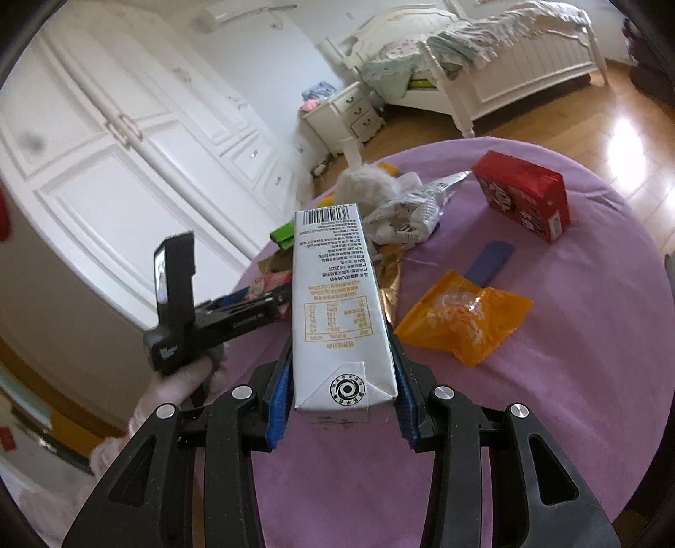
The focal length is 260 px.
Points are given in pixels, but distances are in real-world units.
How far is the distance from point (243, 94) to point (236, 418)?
2.844 m

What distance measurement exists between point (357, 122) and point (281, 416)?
9.240 feet

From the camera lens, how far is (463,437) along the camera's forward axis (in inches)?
2.19

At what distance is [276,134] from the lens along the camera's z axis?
2292 mm

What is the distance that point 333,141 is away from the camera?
252.1 centimetres

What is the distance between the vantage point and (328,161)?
8.671ft

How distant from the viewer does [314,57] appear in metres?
2.281

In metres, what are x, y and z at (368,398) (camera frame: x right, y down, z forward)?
(0.010, 0.040, 0.083)

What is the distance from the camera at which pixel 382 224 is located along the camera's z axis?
245 millimetres

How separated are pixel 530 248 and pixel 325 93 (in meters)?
3.030

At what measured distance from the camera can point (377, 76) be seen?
6.825 feet

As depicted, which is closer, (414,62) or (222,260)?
(222,260)

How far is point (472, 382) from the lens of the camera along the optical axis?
0.154m

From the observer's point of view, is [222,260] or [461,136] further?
[461,136]

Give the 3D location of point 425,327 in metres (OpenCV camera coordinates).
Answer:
(0.063, 0.033, 0.180)

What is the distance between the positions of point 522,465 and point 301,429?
8.22 inches

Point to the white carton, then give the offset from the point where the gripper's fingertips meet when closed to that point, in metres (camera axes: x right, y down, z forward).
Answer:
(337,312), offset (-0.001, -0.024, -0.025)

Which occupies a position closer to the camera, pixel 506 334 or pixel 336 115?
pixel 506 334
